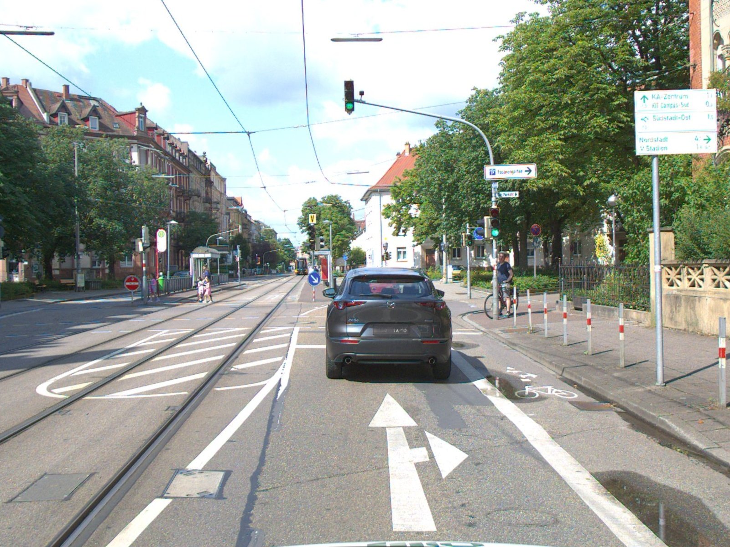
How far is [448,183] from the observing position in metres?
40.1

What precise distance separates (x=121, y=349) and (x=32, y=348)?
7.30 ft

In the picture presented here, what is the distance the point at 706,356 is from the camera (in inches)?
432

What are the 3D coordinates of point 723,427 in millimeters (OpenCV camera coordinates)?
(3400, 1389, 6890)

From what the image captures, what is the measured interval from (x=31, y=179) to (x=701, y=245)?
141ft

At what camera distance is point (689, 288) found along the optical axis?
14642mm

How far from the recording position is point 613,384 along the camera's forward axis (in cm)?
936

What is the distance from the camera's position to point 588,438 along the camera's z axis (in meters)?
6.90

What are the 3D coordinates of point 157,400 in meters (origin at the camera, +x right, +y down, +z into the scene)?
(-2.38, 1.39, 8.53)

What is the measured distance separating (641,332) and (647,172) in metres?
3.75

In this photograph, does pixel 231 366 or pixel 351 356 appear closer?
pixel 351 356

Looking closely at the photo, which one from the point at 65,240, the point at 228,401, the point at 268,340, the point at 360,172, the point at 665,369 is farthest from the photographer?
the point at 65,240

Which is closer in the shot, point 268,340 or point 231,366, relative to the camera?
point 231,366

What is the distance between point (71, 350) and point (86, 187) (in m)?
39.5

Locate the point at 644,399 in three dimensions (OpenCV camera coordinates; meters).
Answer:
(3.19, 1.37, 8.33)

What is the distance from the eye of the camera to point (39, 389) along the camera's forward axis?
9592 millimetres

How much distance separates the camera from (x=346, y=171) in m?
55.7

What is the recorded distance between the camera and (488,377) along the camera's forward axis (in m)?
10.6

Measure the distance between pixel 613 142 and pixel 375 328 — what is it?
22142mm

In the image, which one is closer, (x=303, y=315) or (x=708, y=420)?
(x=708, y=420)

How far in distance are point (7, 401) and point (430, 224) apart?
63.1 meters

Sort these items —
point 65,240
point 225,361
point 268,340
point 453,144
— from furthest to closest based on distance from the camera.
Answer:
1. point 65,240
2. point 453,144
3. point 268,340
4. point 225,361

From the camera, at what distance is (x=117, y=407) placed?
27.1ft
